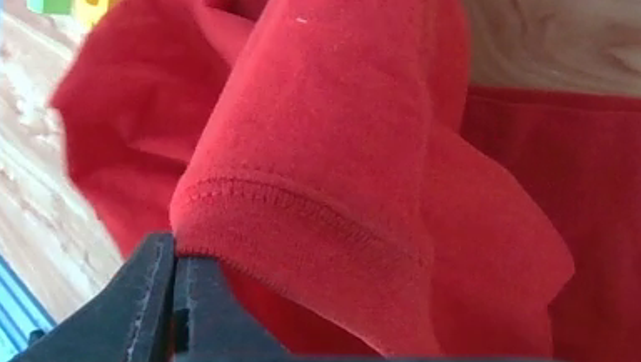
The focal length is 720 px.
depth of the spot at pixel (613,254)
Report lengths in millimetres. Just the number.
276
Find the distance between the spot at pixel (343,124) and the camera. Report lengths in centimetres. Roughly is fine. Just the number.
16
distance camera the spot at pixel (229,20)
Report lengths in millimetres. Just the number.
374
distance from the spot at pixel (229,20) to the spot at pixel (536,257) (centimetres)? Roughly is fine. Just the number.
21
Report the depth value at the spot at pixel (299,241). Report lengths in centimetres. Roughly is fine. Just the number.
15
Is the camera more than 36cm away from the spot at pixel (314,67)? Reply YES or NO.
NO
